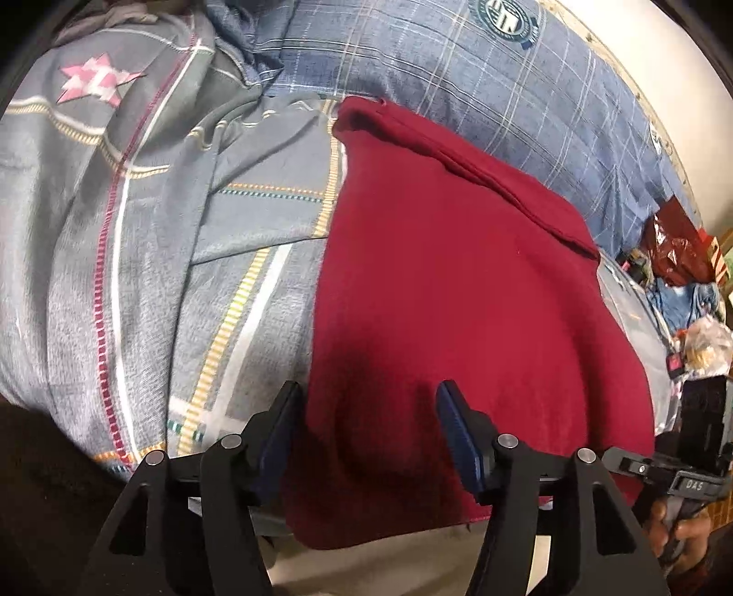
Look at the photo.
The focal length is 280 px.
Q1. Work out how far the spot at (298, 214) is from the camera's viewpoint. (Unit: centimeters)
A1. about 20.0 centimeters

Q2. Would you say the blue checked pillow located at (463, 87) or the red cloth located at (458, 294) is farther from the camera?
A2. the blue checked pillow

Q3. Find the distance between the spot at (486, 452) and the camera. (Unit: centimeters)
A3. about 7.2 centimeters

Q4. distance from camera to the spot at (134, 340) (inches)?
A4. about 4.5 inches

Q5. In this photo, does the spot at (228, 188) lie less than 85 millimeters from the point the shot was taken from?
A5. no

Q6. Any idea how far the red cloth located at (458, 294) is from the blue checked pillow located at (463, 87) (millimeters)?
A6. about 463 millimeters

